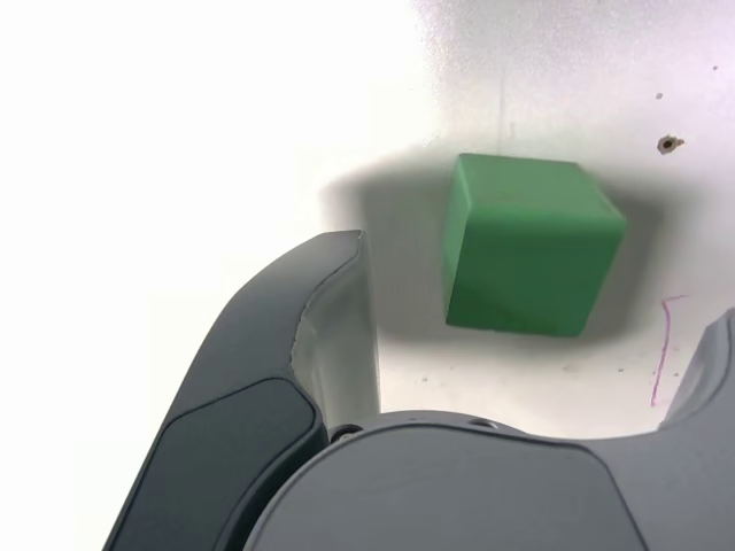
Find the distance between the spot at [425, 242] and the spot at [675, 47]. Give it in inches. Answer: 3.5 inches
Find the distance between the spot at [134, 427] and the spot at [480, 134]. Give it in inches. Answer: 9.2 inches
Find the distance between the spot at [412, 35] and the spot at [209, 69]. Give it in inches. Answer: 2.4 inches
